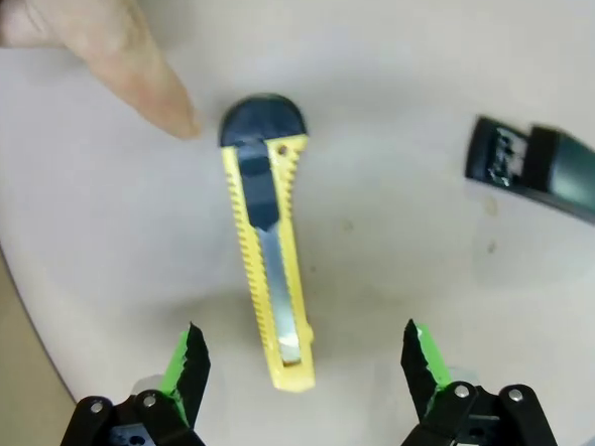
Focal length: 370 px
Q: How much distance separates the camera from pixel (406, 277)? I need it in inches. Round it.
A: roughly 7 inches
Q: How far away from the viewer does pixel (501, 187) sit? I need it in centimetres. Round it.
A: roughly 17 centimetres
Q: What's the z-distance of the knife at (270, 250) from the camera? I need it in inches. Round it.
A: roughly 6 inches
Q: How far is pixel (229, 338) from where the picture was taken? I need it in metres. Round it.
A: roughly 0.18 metres
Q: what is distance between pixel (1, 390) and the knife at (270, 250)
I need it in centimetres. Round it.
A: roughly 16 centimetres
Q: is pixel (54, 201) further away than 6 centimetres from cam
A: yes
